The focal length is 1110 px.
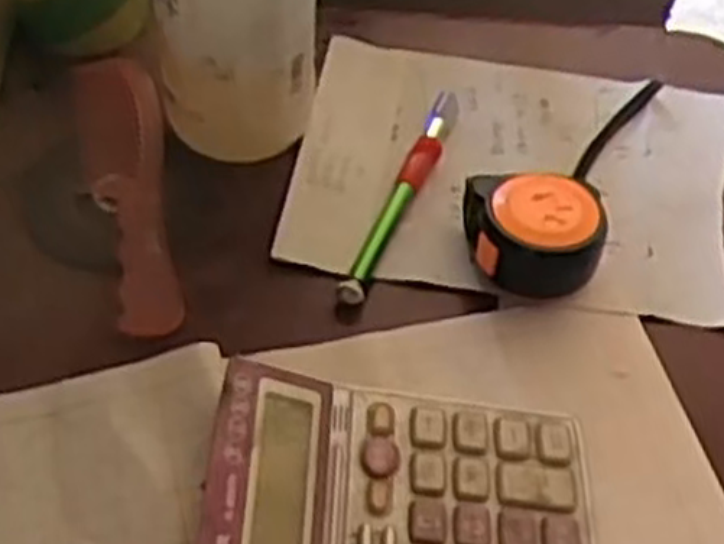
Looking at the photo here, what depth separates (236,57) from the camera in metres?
0.570

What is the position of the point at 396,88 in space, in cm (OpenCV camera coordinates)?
(2.1, -11.2, 68.6)

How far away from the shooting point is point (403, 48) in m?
0.706

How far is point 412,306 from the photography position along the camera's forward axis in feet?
1.922

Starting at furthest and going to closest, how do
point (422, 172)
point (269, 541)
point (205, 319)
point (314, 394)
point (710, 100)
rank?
point (710, 100) > point (422, 172) > point (205, 319) > point (314, 394) > point (269, 541)

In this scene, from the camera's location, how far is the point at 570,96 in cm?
69.6

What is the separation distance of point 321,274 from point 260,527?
6.72 inches

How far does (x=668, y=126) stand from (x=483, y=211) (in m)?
0.170

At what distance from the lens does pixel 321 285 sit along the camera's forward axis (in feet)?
1.939

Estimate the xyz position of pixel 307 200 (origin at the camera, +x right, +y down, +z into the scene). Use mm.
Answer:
(-31, -40, 620)

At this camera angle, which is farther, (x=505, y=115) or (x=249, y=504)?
(x=505, y=115)

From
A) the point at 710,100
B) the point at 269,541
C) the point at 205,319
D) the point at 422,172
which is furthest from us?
the point at 710,100

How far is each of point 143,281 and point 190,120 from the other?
0.101 meters

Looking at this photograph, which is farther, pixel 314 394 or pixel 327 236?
pixel 327 236

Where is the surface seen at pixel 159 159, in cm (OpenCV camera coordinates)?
(-11.5, -6.4, 63.1)

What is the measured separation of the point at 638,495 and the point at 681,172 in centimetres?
22.2

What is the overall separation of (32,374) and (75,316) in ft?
0.138

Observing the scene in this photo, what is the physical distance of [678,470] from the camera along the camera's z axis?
1.756 ft

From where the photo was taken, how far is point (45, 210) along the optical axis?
611mm

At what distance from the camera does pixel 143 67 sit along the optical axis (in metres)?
0.676

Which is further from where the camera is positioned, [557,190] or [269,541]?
[557,190]

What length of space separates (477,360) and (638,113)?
0.713 ft

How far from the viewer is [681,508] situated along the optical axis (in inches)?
20.62
